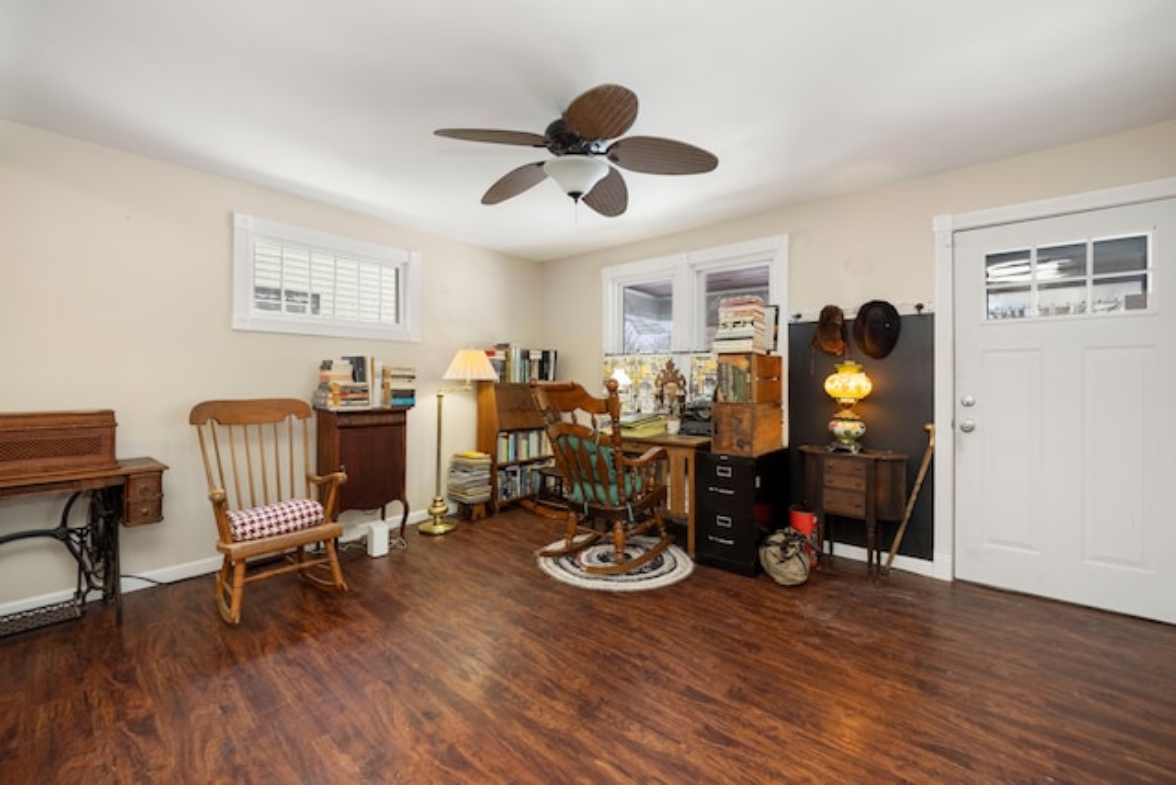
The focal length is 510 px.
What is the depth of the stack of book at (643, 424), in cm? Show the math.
Endpoints: (621, 425), (665, 425)
Real size: about 33.3 cm
Size in pixels = 665 - 621 = 44 px
Distance = focal length * real size / size in pixels = 510 * 33.3 / 44 = 386.0 cm
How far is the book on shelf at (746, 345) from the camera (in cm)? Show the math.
Endpoints: (711, 348), (772, 348)
Real size: about 39.5 cm
Size in pixels = 772 - 711 = 61 px
Distance = focal length * real size / size in pixels = 510 * 39.5 / 61 = 330.2 cm
